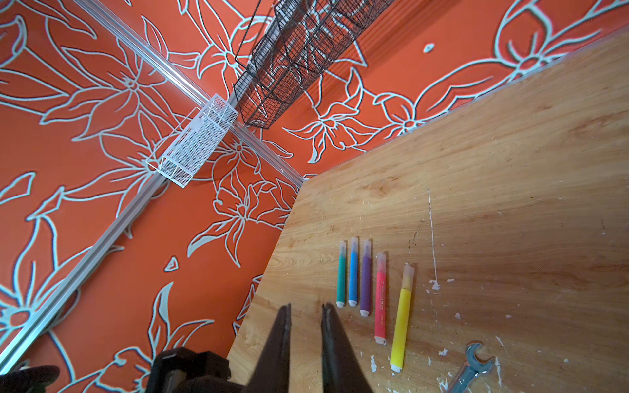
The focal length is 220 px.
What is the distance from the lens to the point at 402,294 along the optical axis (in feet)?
1.084

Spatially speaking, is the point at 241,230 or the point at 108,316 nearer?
the point at 108,316

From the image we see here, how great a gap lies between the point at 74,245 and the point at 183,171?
29.9 cm

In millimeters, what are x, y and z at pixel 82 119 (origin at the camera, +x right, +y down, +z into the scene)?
(-608, -181, 595)

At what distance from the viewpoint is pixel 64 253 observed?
523mm

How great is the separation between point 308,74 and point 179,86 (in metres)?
0.491

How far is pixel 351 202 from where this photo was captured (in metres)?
0.589

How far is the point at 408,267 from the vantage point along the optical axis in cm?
34.9

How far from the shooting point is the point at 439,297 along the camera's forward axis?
11.91 inches

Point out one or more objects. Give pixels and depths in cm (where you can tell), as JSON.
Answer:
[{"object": "frosted clear cap", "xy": [408, 275]}, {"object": "grey wrench", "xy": [471, 365], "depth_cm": 24.0}]

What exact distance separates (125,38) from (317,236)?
830 millimetres

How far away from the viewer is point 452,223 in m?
0.345

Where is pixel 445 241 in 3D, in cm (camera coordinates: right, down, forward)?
(21.3, 7.4, 33.9)

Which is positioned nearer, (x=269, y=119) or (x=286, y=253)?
(x=286, y=253)

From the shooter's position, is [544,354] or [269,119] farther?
[269,119]

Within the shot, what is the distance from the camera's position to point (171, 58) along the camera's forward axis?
719mm

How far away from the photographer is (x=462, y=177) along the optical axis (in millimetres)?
379

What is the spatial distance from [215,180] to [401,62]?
64.5 cm
